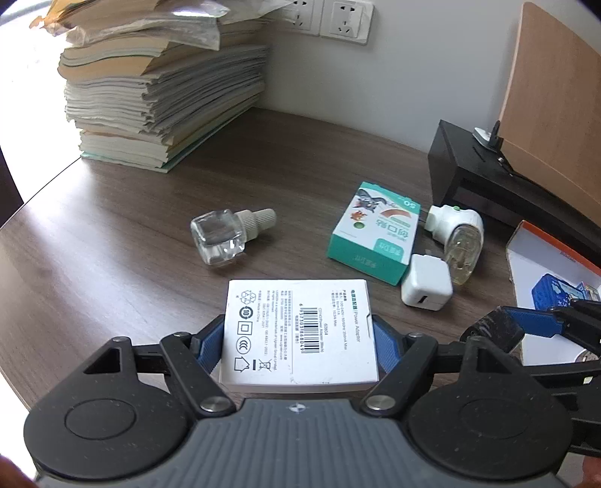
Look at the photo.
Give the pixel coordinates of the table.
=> (113,233)
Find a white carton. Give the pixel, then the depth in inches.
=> (301,330), 5 inches
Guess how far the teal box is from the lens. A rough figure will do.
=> ~9 inches
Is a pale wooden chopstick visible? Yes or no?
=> no
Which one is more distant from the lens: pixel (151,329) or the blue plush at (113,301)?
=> not in view
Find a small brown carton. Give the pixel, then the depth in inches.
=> no small brown carton visible
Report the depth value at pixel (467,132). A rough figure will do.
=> ~15 inches
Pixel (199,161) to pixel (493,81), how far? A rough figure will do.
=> ~20 inches
